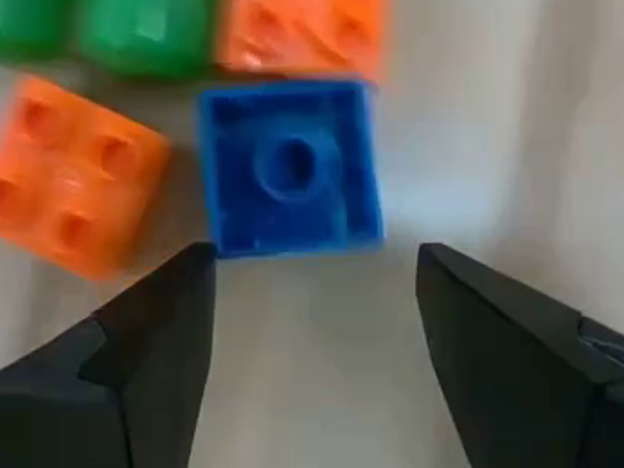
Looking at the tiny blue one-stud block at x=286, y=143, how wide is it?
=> It measures about 1.2 in.
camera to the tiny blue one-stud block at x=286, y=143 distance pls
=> I'd estimate 4.4 in.
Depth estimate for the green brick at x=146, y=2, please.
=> I'd say 4.2 in.
